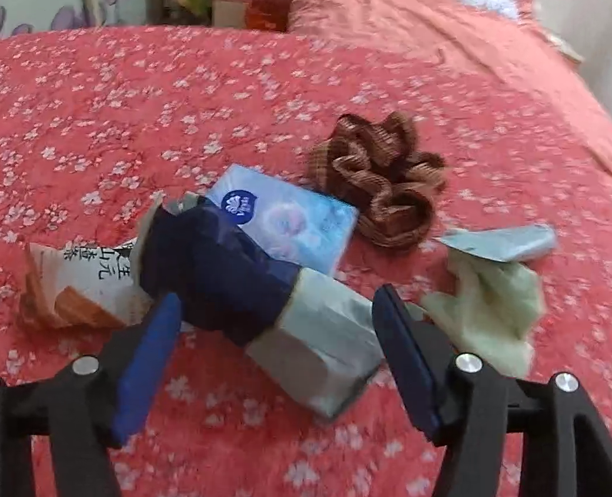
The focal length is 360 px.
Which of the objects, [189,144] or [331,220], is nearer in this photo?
[331,220]

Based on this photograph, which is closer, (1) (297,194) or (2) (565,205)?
(1) (297,194)

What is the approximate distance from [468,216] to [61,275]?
24.9 centimetres

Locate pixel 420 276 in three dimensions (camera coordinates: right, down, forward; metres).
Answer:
(0.066, 0.017, 0.203)

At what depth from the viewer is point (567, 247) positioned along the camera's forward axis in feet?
0.779

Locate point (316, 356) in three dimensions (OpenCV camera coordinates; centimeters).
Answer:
(0.4, 4.0, 12.9)

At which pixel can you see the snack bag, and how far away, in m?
(74, 286), 0.142 m

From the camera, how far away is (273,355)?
0.448 ft

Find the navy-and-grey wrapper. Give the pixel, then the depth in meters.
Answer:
(256,292), 0.131 meters

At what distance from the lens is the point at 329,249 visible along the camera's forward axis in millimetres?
179

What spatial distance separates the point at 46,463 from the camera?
0.362 feet

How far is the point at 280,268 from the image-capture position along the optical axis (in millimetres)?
136

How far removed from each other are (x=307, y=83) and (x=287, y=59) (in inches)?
1.80

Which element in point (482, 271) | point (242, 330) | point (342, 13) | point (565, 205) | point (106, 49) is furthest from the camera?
point (342, 13)

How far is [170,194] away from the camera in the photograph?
8.03 inches

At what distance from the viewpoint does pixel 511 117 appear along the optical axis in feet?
1.095

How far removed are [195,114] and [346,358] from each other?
0.209m

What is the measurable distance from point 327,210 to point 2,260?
0.194 meters

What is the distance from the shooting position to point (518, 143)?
0.306 metres
